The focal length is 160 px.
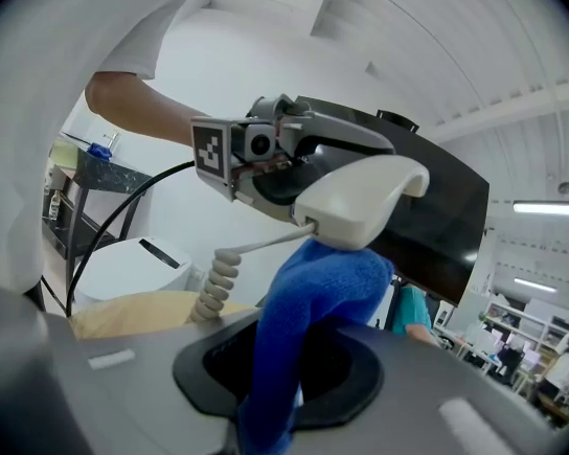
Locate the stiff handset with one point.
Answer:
[360, 205]

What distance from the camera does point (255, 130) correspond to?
11.8cm

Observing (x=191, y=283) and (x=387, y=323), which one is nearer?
(x=387, y=323)

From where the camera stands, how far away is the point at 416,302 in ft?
2.372

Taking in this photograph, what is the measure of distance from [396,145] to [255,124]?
2.756ft

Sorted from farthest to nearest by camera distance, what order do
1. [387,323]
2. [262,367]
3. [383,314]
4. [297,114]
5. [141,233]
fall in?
1. [383,314]
2. [141,233]
3. [387,323]
4. [297,114]
5. [262,367]

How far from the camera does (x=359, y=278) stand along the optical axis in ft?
0.254

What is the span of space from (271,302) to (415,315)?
1.058 meters

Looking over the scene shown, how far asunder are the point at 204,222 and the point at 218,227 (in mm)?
108

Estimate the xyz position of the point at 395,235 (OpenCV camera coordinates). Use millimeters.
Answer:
(479, 33, 598)

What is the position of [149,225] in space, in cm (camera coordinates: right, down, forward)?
(-102.2, -2.4, 97.1)

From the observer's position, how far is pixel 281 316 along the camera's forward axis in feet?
0.241

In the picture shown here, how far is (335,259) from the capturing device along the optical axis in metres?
0.082

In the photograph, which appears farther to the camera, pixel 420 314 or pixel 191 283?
pixel 191 283

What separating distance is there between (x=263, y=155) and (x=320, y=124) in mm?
60

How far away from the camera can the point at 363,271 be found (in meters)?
0.079

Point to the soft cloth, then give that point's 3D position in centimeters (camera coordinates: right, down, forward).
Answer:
[313,294], at (1.4, 3.2, 7.2)

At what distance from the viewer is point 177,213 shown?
1.008 meters

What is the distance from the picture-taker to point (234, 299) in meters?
1.056
